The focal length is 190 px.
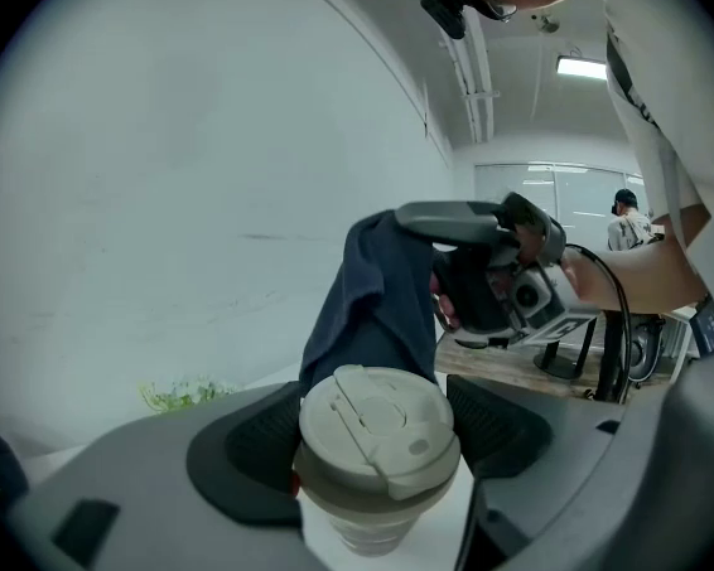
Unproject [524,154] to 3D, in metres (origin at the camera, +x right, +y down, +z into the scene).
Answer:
(2.126, -1.736, 1.659)

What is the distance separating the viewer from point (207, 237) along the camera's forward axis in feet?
1.02

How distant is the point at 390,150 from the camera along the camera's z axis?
835mm

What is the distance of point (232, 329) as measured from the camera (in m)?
0.36

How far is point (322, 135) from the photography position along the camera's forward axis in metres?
0.50

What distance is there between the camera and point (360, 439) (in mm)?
70

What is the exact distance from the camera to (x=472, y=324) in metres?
0.13

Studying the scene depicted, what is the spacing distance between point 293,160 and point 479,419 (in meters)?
0.59

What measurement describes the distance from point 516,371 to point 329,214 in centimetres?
214.9

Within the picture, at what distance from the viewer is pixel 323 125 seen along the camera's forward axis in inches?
19.55

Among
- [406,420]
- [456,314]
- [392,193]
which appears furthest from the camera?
[392,193]

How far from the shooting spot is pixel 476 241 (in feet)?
0.40

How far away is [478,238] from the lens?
12.1cm

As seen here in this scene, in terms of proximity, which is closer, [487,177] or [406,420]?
[406,420]

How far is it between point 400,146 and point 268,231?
93.9 centimetres

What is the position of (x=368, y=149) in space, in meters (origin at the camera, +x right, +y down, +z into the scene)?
(0.043, -0.569, 0.698)

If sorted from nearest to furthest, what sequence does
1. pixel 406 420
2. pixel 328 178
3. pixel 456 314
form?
pixel 406 420 → pixel 456 314 → pixel 328 178

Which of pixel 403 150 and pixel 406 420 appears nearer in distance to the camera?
pixel 406 420

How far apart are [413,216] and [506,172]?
295.2cm

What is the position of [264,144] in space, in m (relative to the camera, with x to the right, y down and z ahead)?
(-0.222, -0.333, 0.371)

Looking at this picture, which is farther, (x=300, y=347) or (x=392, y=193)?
(x=392, y=193)

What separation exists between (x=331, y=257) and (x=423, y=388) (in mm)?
531
